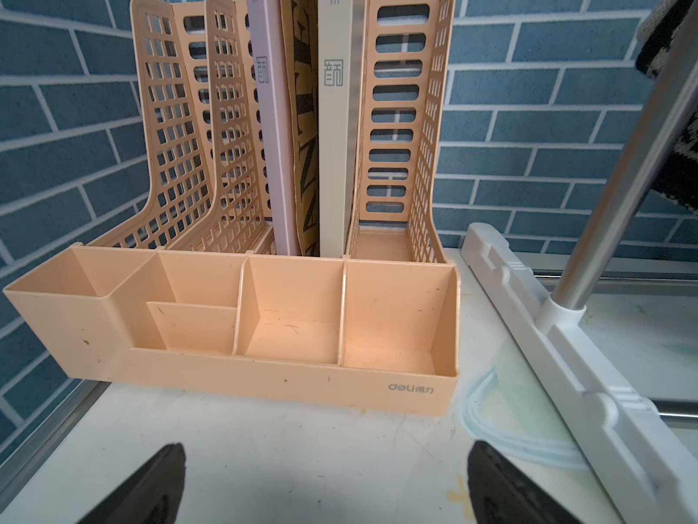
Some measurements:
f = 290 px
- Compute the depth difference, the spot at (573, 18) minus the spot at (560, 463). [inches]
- approximately 5.5 in
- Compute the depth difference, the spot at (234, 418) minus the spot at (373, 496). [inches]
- approximately 1.3 in
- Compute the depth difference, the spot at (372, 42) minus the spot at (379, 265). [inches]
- approximately 5.3 in
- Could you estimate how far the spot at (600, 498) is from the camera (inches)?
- approximately 7.5 in
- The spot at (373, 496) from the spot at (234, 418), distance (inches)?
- approximately 4.4 in
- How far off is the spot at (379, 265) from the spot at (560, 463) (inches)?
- approximately 6.9 in
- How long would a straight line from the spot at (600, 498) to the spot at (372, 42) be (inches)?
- approximately 17.1 in
